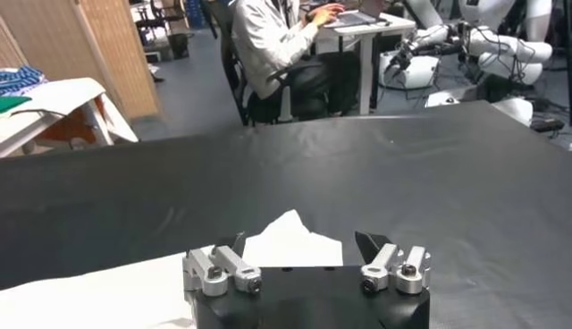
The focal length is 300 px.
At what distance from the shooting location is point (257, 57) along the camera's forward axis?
143.9 centimetres

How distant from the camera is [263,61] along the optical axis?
4.732 feet

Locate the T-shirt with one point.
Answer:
(286, 246)
